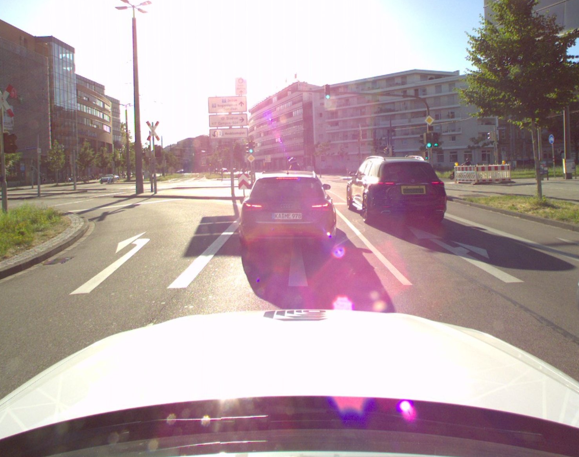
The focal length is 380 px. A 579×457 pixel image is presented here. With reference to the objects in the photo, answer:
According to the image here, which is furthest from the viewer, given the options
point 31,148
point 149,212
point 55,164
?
point 55,164

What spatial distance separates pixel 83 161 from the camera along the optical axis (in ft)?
224

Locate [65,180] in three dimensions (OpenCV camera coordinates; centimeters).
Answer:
(-4148, -905, 7020)

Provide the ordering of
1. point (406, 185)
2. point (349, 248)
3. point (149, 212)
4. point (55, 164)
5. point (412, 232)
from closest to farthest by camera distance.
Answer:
point (349, 248) → point (412, 232) → point (406, 185) → point (149, 212) → point (55, 164)

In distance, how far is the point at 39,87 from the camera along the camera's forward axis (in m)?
65.9

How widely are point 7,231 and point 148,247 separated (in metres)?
4.39

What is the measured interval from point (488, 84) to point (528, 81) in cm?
124

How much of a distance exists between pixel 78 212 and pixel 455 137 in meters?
77.2

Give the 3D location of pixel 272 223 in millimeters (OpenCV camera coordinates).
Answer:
(-299, -107, 6636)

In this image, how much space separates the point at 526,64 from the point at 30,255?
44.0ft

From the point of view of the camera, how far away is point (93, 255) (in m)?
7.45

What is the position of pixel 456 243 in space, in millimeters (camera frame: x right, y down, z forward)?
(3245, 243, 7533)

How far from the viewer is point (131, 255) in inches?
284

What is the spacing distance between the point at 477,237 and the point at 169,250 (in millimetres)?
6272

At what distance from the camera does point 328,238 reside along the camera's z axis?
22.6 feet

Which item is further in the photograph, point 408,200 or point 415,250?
point 408,200

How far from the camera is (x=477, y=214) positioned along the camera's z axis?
37.0 feet

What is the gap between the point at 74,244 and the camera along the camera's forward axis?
28.8 ft

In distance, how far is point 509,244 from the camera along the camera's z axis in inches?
288

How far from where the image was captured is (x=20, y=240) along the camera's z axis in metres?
8.45

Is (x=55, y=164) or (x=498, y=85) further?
(x=55, y=164)

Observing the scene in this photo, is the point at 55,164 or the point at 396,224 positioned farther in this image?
the point at 55,164

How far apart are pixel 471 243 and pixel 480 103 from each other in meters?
6.87
